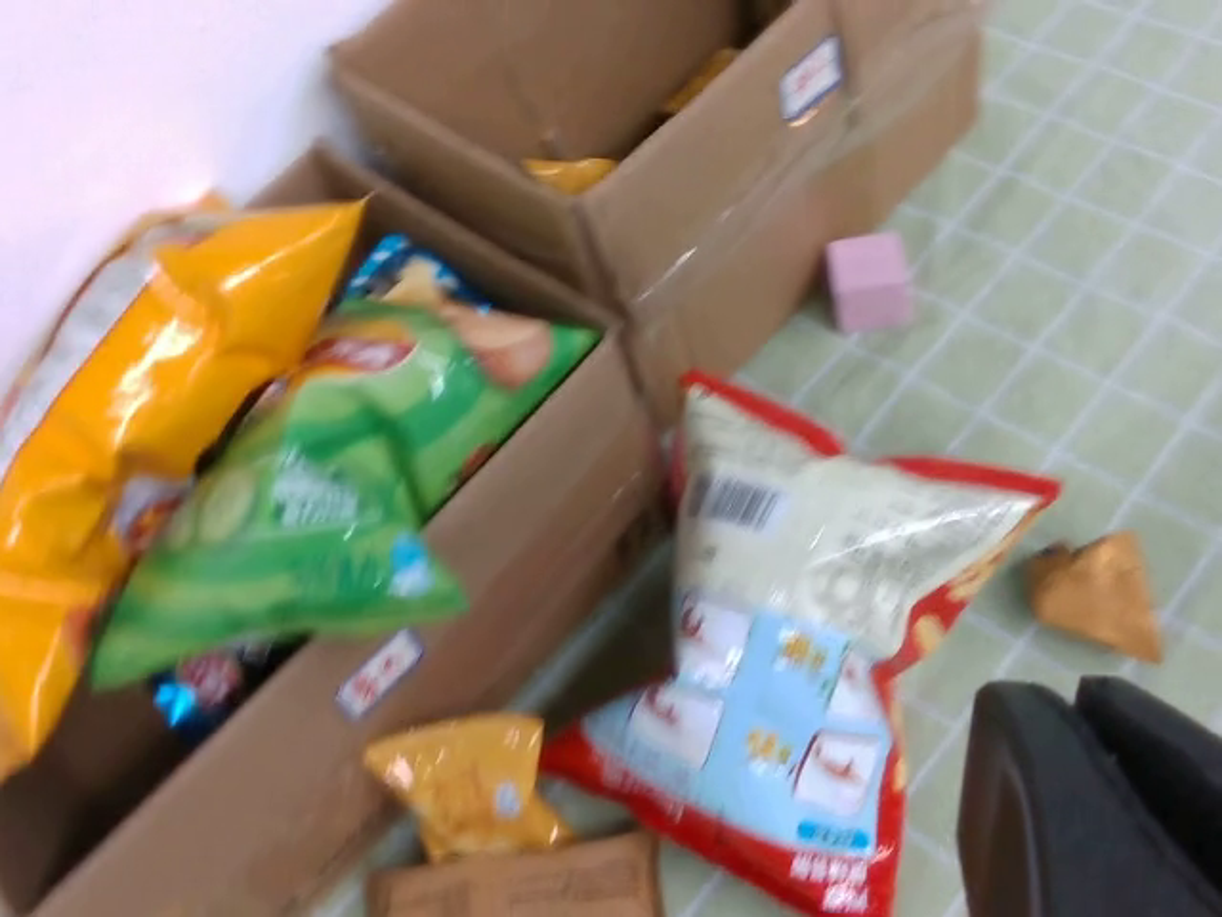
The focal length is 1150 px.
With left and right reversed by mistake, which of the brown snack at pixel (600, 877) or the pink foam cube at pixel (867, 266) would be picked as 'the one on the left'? The pink foam cube
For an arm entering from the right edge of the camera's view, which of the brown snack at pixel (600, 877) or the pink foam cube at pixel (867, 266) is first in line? The pink foam cube
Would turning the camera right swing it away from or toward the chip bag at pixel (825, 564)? Toward
